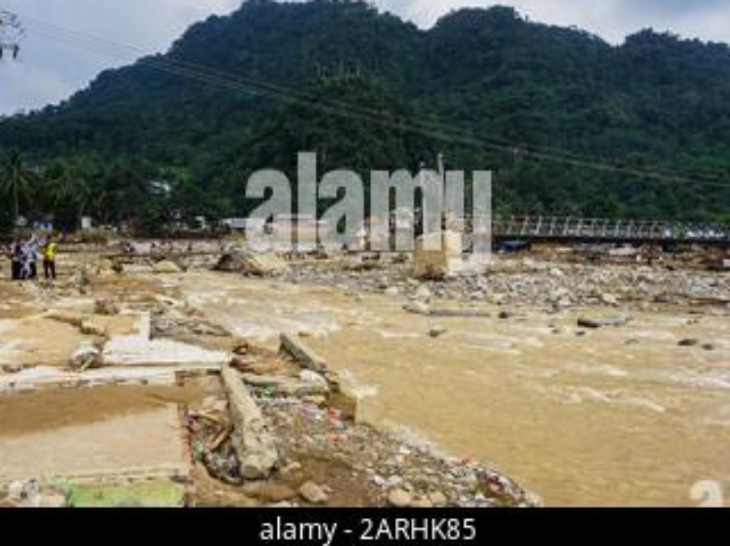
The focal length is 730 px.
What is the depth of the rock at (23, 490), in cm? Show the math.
Edges: (7, 492), (40, 492)
Real size ≈ 20.9 cm
Size in the image = 40 - 7 = 33 px
Distance from the camera = focal length * real size / size in the image = 730 * 20.9 / 33 = 462.3 cm
